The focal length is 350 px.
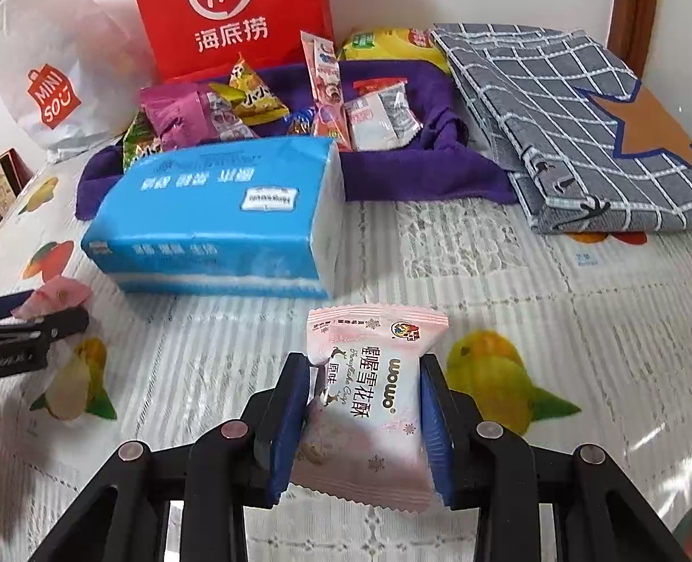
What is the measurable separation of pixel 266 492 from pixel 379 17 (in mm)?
538

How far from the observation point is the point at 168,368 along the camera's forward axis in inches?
6.94

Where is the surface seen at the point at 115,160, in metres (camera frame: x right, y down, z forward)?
(-0.232, -0.119, 0.281)

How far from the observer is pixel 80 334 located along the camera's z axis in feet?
0.643

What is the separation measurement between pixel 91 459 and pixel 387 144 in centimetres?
30.4

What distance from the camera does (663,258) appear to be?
183 millimetres

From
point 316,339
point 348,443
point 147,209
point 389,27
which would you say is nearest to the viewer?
point 348,443

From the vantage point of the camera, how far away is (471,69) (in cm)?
25.6

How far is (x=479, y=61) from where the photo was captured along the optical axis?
0.265m

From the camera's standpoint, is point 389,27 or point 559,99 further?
point 389,27

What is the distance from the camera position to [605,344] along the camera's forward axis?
0.155 meters

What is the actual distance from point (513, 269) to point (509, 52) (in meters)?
0.311

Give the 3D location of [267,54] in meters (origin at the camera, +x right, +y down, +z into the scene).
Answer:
(-0.095, -0.264, 0.343)

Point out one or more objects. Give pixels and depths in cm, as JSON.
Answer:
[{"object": "checked cloth", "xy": [583, 115], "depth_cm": 26.3}, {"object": "blue tissue pack", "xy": [224, 217], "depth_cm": 16.0}, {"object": "pale pink snack pack", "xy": [375, 400], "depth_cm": 10.3}]

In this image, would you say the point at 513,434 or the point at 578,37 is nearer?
the point at 513,434

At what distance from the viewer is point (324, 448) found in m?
0.097

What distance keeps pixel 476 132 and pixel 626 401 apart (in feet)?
0.840

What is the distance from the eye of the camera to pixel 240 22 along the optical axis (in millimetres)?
308
